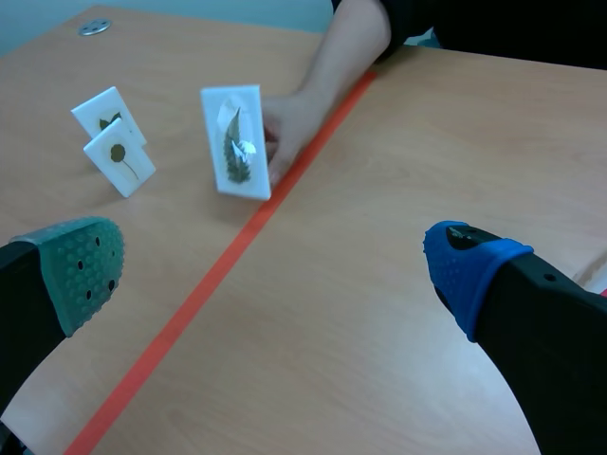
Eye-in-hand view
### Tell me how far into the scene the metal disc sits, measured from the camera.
approx. 86.2 cm

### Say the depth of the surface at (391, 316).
approx. 34.1 cm

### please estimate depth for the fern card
approx. 37.9 cm

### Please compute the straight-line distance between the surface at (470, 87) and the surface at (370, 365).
approx. 42.7 cm

